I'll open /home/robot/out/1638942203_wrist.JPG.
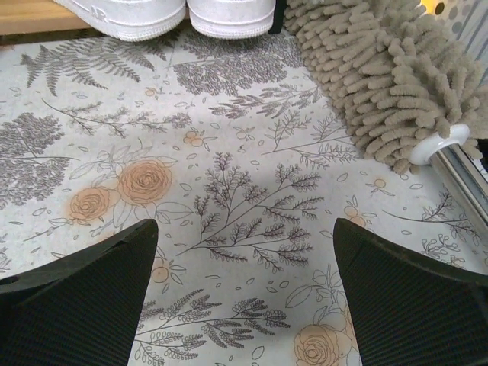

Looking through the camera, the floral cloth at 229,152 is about 0.225m away.
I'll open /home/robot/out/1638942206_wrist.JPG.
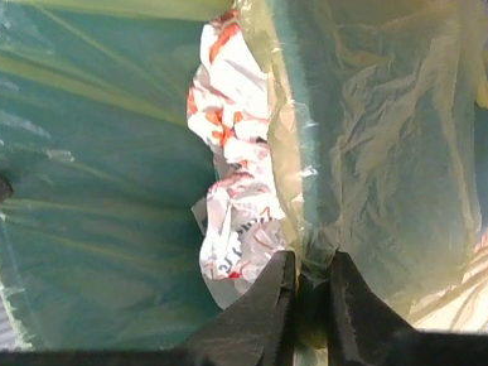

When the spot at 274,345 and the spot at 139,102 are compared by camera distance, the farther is the spot at 139,102.
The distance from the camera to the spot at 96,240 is 0.287m.
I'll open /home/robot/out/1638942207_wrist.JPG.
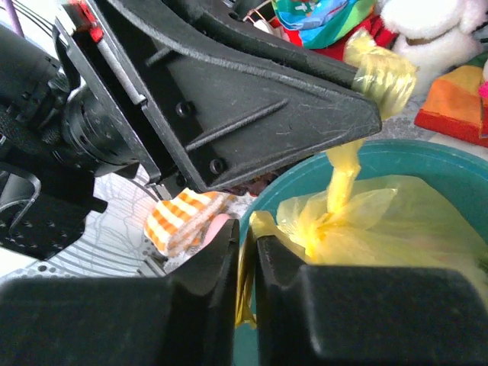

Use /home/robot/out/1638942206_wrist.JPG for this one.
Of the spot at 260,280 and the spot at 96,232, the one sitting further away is the spot at 96,232.
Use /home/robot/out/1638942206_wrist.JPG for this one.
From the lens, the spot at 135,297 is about 0.284m away.
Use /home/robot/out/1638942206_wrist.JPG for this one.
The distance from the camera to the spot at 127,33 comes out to 0.258m.
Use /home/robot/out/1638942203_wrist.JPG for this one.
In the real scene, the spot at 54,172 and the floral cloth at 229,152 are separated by 0.126m, point to point.
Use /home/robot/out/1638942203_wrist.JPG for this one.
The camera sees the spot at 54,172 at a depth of 0.209m.
